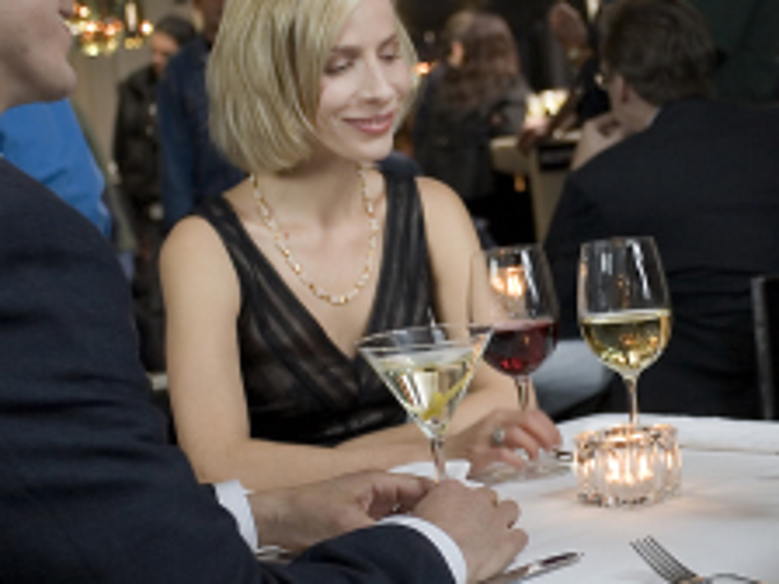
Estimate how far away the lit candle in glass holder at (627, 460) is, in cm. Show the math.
Opposite edges: (573, 467), (682, 467)
True span ≈ 10.8 cm
Span in pixels = 682 - 573 = 109 px
Focal length ≈ 1520 px
Depth = focal length · true span / span in pixels = 1520 · 10.8 / 109 = 150.6 cm
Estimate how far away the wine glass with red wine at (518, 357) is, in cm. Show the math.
Opposite edges: (505, 246), (550, 473)
True span ≈ 26.5 cm
Span in pixels = √((550 - 505)² + (473 - 246)²) = 231 px
Depth = focal length · true span / span in pixels = 1520 · 26.5 / 231 = 174.4 cm
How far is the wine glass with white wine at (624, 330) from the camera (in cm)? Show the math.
Opposite edges: (618, 237), (632, 425)
True span ≈ 20.4 cm
Span in pixels = √((632 - 618)² + (425 - 237)²) = 189 px
Depth = focal length · true span / span in pixels = 1520 · 20.4 / 189 = 164.1 cm
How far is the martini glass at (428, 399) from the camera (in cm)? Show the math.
Opposite edges: (437, 325), (437, 481)
True span ≈ 15.3 cm
Span in pixels = 481 - 325 = 156 px
Depth = focal length · true span / span in pixels = 1520 · 15.3 / 156 = 149.1 cm
